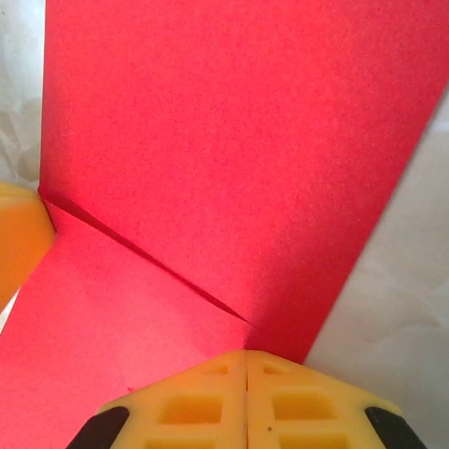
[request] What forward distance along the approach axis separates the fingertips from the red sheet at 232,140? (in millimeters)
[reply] 8
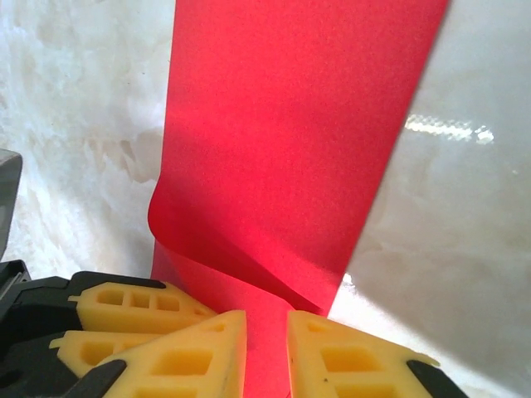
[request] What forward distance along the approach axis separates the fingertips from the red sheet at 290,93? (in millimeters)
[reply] 37
